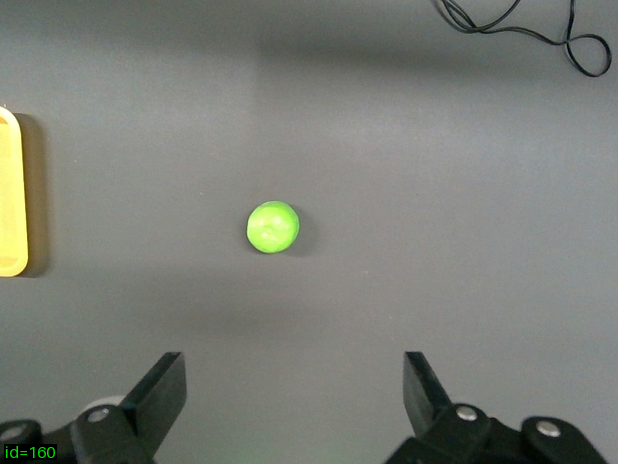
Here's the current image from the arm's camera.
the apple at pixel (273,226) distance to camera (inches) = 21.0
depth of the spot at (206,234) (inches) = 23.9
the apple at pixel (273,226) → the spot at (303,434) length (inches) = 15.3
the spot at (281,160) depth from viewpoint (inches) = 23.0
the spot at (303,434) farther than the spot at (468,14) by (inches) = 4.5
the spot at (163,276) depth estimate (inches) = 24.4
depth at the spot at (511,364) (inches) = 24.6
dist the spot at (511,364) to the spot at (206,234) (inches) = 21.8
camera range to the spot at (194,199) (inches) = 23.6
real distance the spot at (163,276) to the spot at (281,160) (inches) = 10.8
